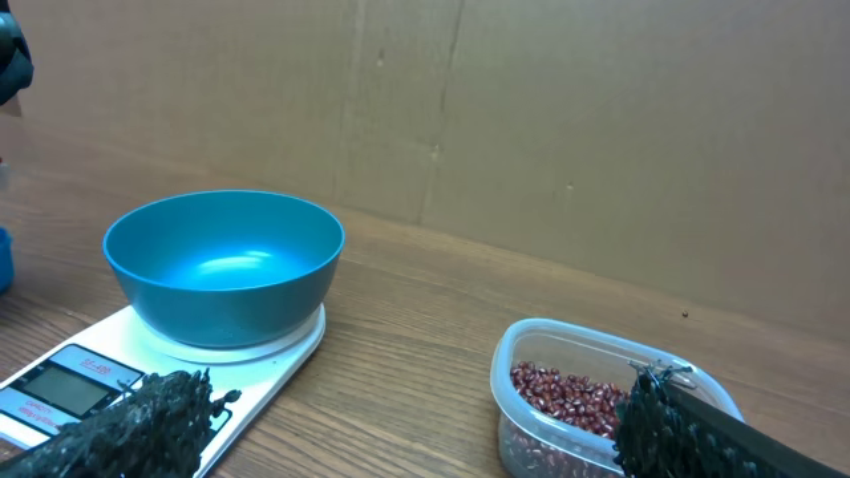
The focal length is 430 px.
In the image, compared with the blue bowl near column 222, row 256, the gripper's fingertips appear lower.
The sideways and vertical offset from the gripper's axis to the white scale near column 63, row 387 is 23.4 cm left and 13.3 cm down.
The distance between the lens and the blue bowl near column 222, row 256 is 39.6 cm.
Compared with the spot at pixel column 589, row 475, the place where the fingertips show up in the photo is higher.
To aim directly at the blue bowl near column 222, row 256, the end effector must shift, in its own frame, down.
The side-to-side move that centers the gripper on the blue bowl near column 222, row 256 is 18.5 cm left.
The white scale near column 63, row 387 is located 30.3 cm from the end effector's fingertips.
